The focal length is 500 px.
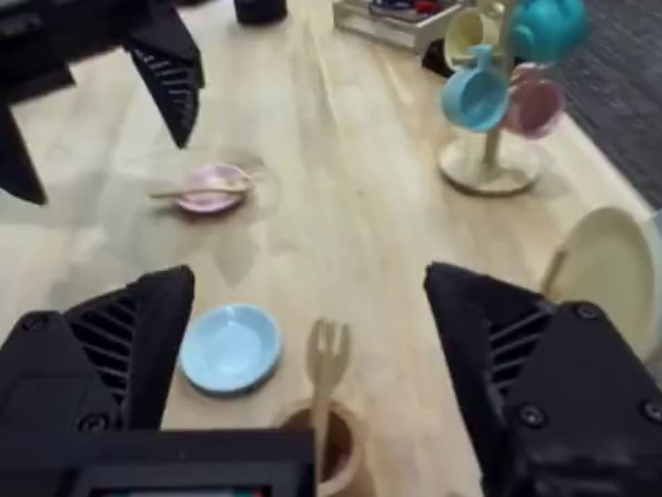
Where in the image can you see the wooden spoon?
[229, 188]

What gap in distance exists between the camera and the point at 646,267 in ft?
0.961

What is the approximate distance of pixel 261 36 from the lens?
833 mm

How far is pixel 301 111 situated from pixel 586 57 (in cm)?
219.9

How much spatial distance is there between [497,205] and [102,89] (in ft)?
1.961

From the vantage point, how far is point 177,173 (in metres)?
0.570

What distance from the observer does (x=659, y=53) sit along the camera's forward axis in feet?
7.540

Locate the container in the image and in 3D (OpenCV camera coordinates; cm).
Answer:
[333,445], at (0.1, 11.9, 30.6)

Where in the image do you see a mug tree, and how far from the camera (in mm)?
(491, 155), 516 mm

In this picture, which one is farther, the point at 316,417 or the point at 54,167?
the point at 54,167

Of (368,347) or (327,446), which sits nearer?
(327,446)

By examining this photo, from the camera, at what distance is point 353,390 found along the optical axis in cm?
36.5

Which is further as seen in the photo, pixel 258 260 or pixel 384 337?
pixel 258 260

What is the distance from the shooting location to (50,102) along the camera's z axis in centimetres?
72.3

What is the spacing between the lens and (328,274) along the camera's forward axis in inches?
17.46

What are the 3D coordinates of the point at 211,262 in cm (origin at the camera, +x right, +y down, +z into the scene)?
(-11.1, 1.3, 46.4)

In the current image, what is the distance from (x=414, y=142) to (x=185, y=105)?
299 millimetres

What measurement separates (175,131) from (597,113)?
6.751 feet

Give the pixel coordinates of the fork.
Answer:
(328, 362)

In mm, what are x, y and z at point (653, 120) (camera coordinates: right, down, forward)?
(1200, -479, 1936)

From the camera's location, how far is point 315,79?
0.704 m
